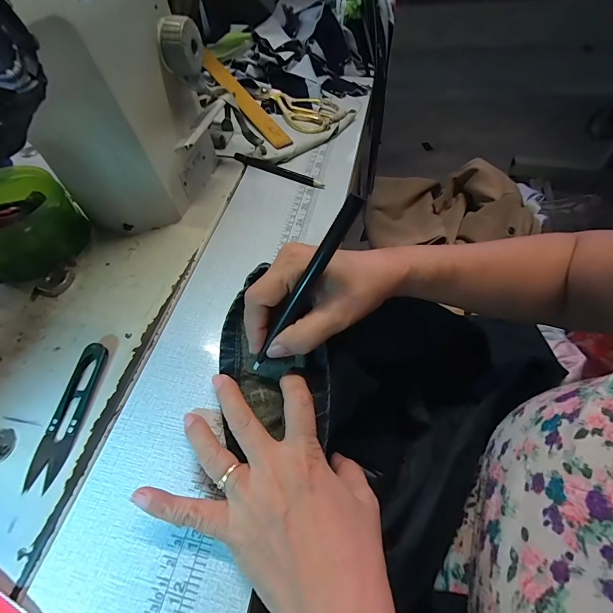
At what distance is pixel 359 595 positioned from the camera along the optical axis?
15.9 cm

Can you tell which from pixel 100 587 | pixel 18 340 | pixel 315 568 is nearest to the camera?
pixel 315 568

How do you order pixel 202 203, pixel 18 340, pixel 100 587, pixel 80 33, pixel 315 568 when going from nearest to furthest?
pixel 315 568 < pixel 100 587 < pixel 80 33 < pixel 18 340 < pixel 202 203

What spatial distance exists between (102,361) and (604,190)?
1.802m

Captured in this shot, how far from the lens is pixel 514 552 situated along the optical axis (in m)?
0.186

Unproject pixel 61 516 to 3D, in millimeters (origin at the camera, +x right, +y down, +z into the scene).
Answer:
(-153, 131, 217)

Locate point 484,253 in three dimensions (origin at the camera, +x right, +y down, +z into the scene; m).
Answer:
(0.146, -0.043, 0.283)

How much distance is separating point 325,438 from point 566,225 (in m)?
1.454

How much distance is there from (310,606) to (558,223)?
5.002ft

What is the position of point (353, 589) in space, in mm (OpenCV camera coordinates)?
(22, 130, 160)

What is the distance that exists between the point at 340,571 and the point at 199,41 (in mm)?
403

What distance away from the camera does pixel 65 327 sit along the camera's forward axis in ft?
0.965

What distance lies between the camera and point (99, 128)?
269mm

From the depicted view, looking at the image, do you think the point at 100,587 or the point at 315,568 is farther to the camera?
the point at 100,587

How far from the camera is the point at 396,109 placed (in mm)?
1813

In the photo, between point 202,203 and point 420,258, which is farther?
point 202,203

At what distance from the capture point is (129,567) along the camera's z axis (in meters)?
0.200

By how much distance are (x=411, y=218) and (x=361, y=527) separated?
2.778ft

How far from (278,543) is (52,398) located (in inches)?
7.85

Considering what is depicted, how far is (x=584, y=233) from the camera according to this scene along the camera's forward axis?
299 mm

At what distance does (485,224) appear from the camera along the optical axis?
79.5cm

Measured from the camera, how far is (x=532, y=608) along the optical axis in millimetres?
163

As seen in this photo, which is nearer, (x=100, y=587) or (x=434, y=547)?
(x=100, y=587)
